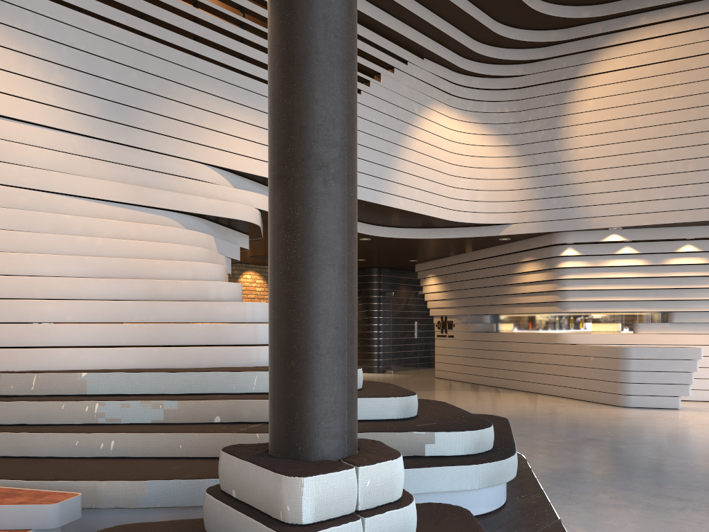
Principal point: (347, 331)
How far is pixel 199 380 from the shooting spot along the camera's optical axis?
4.43 metres

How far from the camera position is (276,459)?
2.42m

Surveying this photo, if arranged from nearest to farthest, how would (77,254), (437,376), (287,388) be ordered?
1. (287,388)
2. (77,254)
3. (437,376)

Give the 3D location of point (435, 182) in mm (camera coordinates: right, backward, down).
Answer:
(1337, -9304, -2278)

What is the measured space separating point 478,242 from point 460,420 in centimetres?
697

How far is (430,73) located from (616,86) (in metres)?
2.79

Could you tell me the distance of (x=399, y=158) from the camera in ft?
28.5

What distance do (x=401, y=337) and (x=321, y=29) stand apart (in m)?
13.1

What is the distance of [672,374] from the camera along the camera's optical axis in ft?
29.3

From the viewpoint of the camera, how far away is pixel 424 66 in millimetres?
9093

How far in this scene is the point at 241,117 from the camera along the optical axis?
652cm

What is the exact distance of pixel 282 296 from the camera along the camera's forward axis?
2437 mm

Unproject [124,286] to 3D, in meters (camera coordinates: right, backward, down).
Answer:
(-1.79, -4.90, -0.37)

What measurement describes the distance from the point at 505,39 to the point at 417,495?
8012mm

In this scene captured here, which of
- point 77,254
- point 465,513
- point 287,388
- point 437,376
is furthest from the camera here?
point 437,376

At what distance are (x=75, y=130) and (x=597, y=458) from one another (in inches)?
215

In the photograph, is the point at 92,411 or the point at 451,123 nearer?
the point at 92,411

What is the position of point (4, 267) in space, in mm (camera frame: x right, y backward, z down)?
(-2593, -4615, -486)

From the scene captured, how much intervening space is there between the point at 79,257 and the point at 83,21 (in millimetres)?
2110

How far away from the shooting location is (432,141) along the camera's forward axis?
9242 millimetres

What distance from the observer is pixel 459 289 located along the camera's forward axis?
13.0 meters

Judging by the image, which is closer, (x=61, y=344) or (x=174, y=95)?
(x=61, y=344)

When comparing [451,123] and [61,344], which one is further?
[451,123]
